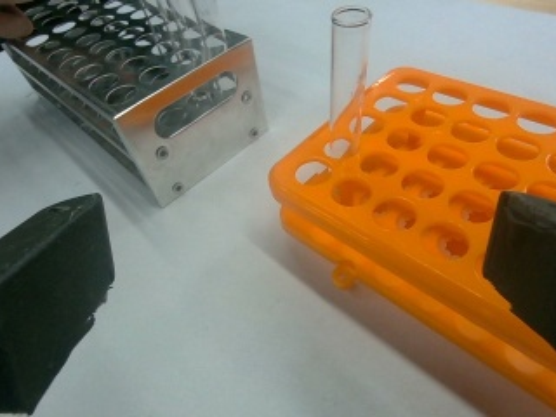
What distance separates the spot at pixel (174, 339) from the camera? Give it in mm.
189 millimetres

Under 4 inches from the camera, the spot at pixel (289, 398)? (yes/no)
No

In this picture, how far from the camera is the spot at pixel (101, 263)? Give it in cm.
7.9 centimetres

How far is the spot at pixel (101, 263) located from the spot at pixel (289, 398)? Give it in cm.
11.9 centimetres

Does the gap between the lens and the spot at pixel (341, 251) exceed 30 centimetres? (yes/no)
No

